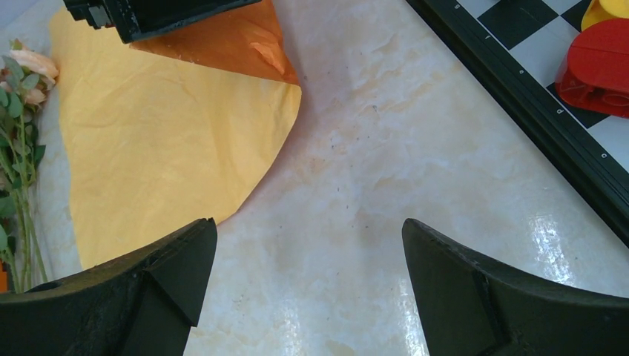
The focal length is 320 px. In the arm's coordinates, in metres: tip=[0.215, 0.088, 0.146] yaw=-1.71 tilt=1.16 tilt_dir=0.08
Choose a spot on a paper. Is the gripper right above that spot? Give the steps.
Paper: pixel (176, 125)
Going straight down, the gripper lands at: (381, 239)
Offset right in the picture ≈ -0.250 m
Offset up in the picture ≈ 0.145 m
Picture right, in the arm's axes = (cos(yaw), sin(yaw)) = (cos(-1.71), sin(-1.71)) = (-0.139, -0.990)
Picture up, in the arm's axes = (-sin(yaw), cos(yaw)) = (0.990, -0.139)
Move = offset right * picture right + offset up * picture up = -0.250 * (-0.139, -0.990) + 0.145 * (0.990, -0.139) = (0.178, 0.227) m
Target = tip + move = (0.215, 0.088) + (0.178, 0.227) = (0.393, 0.315) m
Length of the move = sqrt(0.178^2 + 0.227^2) = 0.288 m
Lined up (within 0.02 m)? 0.288 >= 0.02, so no
